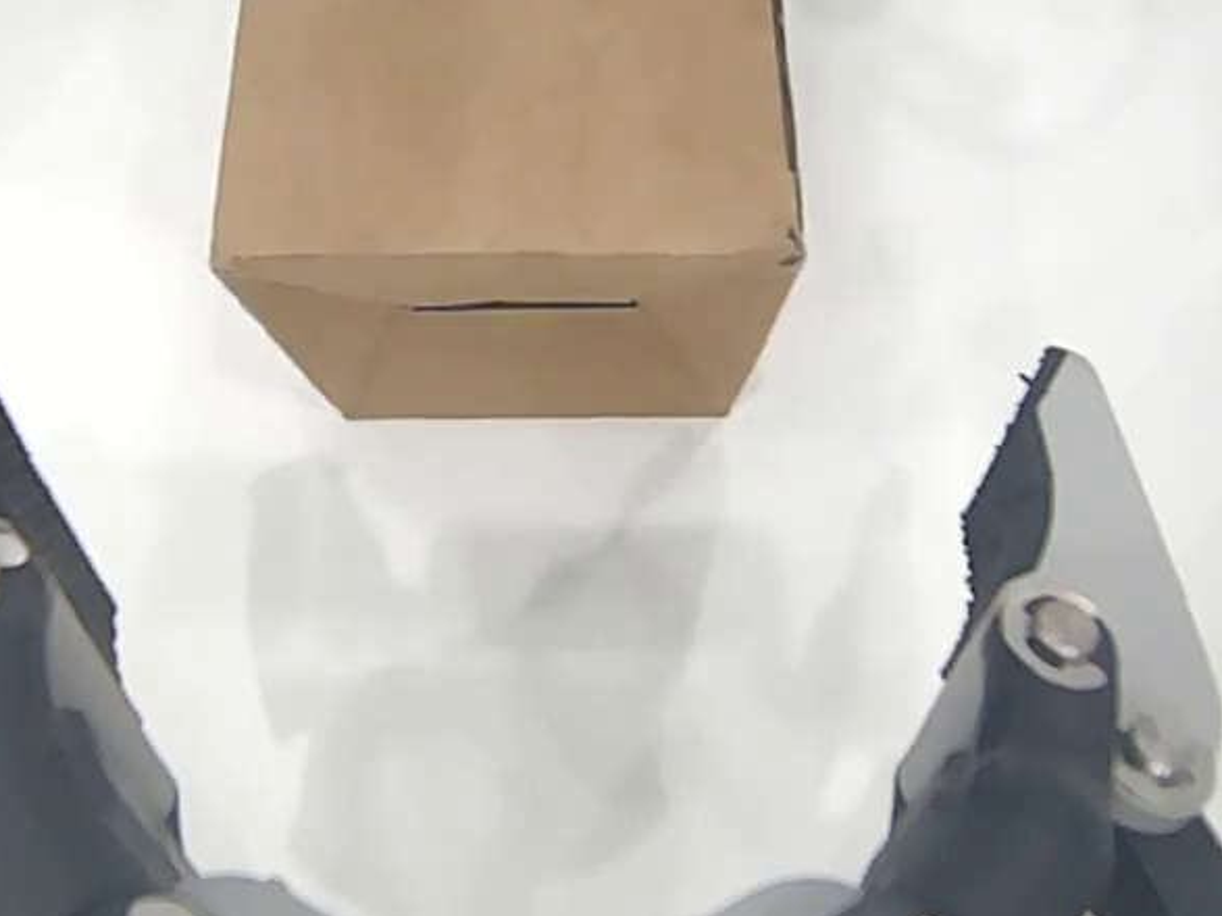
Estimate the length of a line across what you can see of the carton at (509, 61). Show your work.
Physical size ≈ 8.0 cm
Opposite edges: (234, 61), (785, 61)
Size in the image = 785 − 234 = 551 px
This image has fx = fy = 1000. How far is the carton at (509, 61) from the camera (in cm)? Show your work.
Distance = focal length × physical size ÷ size in the image = 1000 × 8.0 ÷ 551 = 14.5 cm
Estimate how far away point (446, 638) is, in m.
0.191
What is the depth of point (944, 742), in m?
0.081
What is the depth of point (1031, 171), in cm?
22.4
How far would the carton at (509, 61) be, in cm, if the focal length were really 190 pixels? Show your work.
Distance = focal length × physical size ÷ size in the image = 190 × 8.0 ÷ 551 = 2.8 cm
